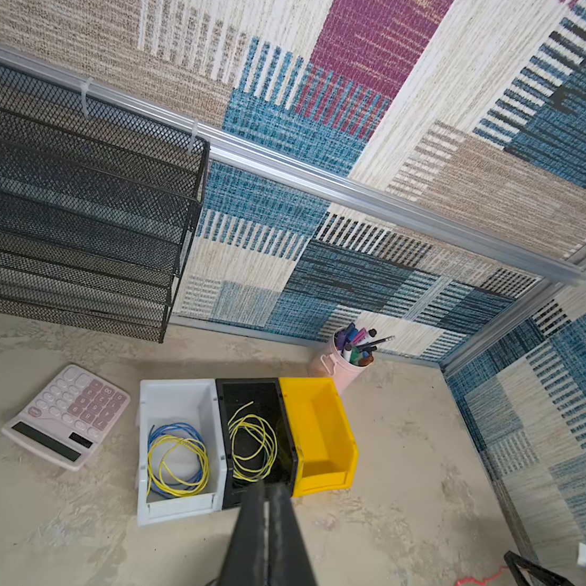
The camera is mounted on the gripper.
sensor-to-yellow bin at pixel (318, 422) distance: 0.721 m
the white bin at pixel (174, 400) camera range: 0.601 m
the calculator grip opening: 0.119 m
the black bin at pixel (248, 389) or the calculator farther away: the black bin
